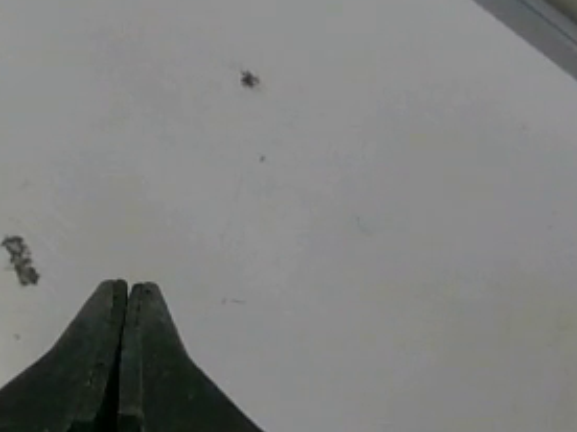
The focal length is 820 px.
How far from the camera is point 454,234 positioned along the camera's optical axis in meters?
0.487

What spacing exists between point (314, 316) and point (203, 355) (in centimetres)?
6.4

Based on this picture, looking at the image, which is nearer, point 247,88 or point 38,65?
point 38,65

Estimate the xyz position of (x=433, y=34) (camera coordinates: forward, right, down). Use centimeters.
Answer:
(52.2, 8.8, -11.3)

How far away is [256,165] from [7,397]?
0.380m

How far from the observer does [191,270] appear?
43.8 cm

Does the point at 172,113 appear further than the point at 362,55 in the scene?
No

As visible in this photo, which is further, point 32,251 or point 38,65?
point 38,65

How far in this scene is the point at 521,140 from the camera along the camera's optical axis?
0.517 meters

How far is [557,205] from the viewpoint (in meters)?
0.511

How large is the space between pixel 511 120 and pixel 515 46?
0.051m

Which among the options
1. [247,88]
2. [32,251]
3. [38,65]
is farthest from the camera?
[247,88]

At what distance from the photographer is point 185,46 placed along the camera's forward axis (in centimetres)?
47.3

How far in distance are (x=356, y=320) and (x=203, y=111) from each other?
0.143 meters

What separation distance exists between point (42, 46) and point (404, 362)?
265mm

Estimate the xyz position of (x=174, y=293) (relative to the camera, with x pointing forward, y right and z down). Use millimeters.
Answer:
(432, -61, 41)

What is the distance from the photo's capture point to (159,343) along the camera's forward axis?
0.110m

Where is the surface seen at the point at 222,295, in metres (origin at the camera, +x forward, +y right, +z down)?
(0.439, -0.036, 0.042)

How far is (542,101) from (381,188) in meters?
0.125

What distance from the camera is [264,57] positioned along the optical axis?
1.593 feet

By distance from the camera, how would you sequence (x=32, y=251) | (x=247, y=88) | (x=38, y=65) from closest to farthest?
(x=32, y=251), (x=38, y=65), (x=247, y=88)

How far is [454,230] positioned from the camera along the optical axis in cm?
48.8

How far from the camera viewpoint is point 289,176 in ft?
1.538
